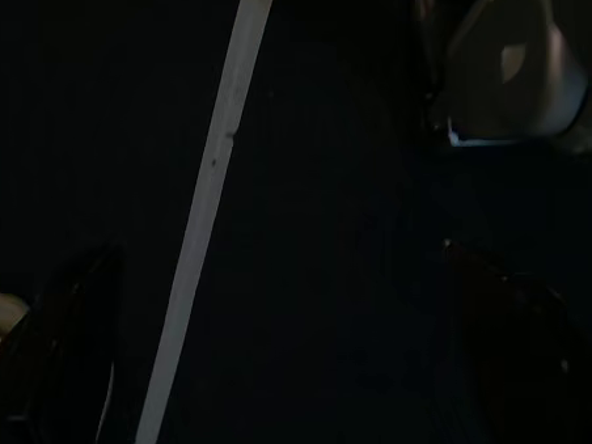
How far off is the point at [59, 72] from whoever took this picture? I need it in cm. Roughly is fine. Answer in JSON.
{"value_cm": 55}
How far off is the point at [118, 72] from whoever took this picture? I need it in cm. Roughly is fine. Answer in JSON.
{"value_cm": 55}
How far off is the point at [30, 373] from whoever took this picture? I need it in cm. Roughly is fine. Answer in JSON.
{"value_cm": 7}
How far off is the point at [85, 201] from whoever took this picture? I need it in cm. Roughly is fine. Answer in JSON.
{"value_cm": 60}
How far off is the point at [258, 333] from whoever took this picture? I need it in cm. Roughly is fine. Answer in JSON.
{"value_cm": 67}
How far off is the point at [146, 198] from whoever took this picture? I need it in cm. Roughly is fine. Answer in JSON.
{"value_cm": 61}
